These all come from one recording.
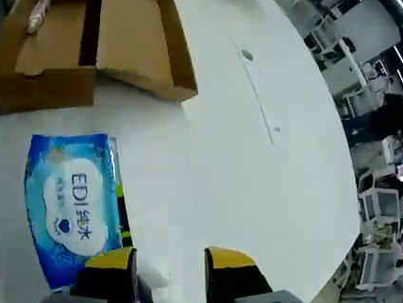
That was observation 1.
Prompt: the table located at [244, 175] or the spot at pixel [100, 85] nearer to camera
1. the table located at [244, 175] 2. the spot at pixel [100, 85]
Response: 2.

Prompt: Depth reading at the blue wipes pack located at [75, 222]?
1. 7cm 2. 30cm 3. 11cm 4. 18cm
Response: 4.

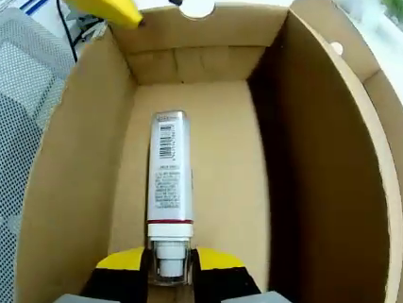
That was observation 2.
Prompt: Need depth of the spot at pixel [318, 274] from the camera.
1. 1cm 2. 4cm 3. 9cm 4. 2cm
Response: 3.

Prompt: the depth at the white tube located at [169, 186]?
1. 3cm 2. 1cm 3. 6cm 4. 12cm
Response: 4.

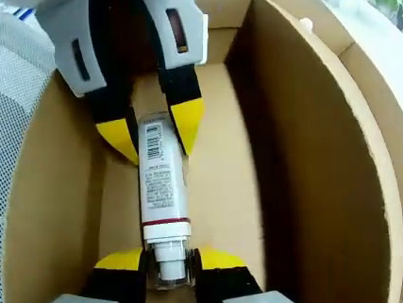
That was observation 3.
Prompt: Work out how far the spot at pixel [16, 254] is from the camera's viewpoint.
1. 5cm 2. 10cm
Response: 1.

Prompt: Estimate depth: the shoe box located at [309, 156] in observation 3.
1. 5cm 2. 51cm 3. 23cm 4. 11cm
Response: 4.

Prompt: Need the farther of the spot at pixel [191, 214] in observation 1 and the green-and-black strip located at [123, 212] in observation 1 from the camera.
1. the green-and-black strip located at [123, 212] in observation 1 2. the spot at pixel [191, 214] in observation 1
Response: 2.

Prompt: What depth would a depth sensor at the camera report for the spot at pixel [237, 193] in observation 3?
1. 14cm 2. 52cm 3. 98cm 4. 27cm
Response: 1.

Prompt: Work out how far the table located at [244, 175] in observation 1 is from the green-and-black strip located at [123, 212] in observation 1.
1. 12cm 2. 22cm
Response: 2.

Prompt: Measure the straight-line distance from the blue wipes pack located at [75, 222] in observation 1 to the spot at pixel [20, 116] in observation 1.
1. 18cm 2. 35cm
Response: 1.

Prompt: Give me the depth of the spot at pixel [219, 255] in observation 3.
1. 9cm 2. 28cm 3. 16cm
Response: 1.

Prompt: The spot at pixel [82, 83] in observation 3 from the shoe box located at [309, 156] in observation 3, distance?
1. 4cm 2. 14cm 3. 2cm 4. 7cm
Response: 2.

